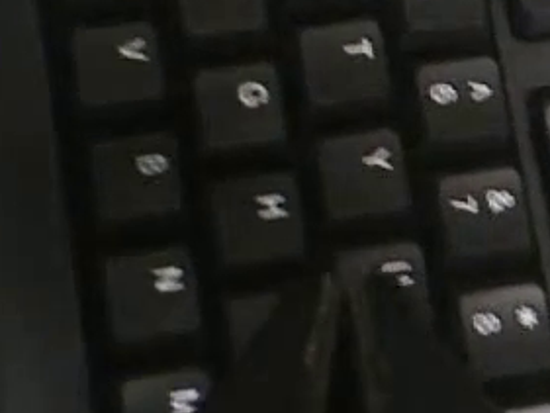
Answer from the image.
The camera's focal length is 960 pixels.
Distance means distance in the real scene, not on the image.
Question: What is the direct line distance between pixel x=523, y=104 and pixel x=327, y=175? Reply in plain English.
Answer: 0.037 metres

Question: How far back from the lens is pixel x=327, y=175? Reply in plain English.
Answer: Roughly 0.163 metres from the viewpoint.

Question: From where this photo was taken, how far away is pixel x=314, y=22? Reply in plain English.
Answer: The camera is 0.166 metres from pixel x=314, y=22.

